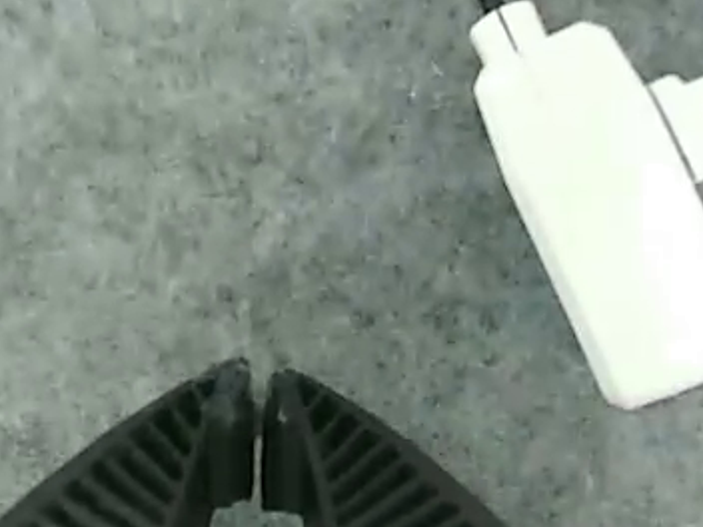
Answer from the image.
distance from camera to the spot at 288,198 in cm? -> around 14.0 centimeters
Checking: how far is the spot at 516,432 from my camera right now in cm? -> around 14.3 centimeters
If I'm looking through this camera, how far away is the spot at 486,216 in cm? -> around 14.5 centimeters
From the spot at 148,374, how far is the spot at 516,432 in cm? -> around 5.8 centimeters
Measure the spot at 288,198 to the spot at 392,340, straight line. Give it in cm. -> around 2.7 centimeters
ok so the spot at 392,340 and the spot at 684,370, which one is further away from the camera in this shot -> the spot at 392,340
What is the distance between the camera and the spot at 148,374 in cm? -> around 13.4 centimeters
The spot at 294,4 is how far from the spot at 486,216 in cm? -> around 4.6 centimeters
